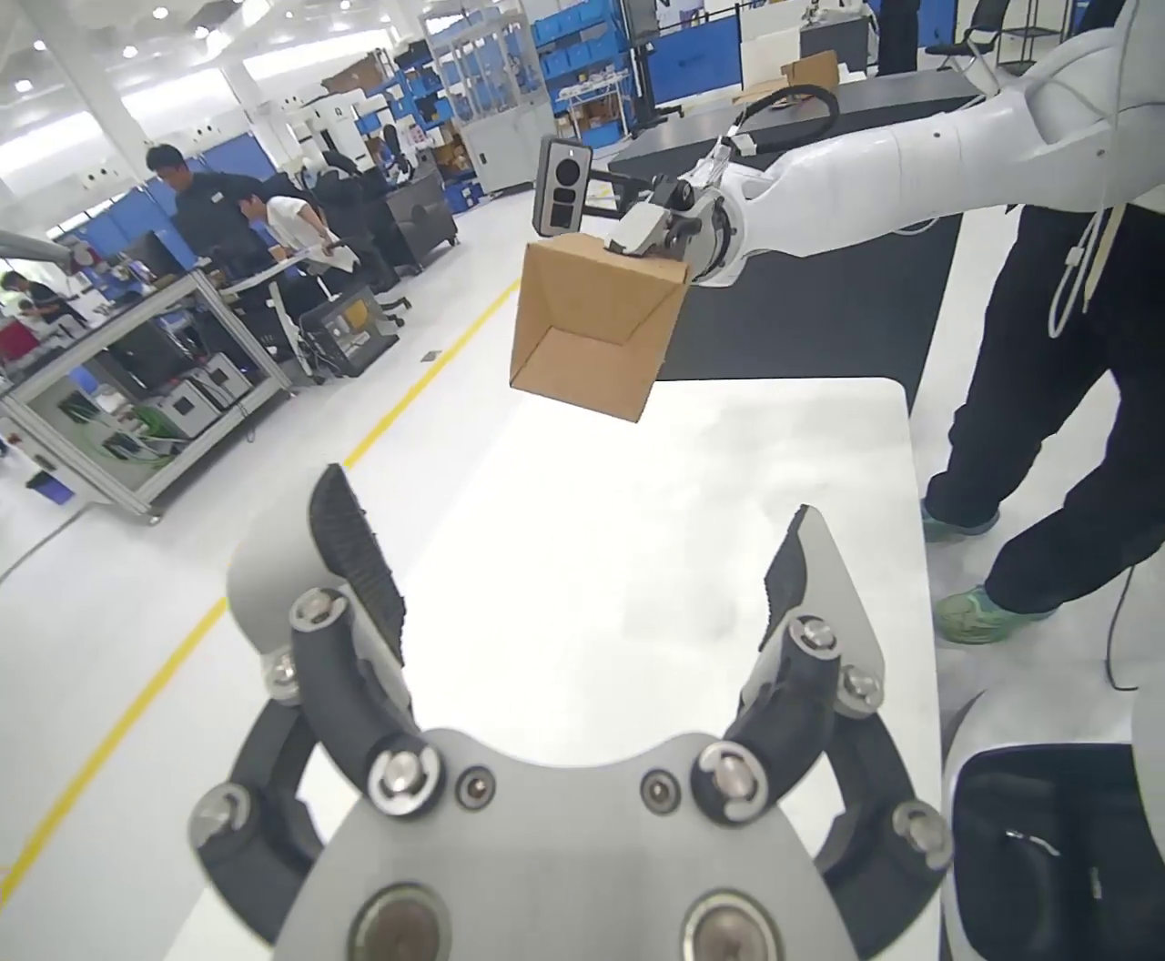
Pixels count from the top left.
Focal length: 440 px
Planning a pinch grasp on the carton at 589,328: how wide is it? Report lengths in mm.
84 mm
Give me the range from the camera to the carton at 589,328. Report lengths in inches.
9.2 in
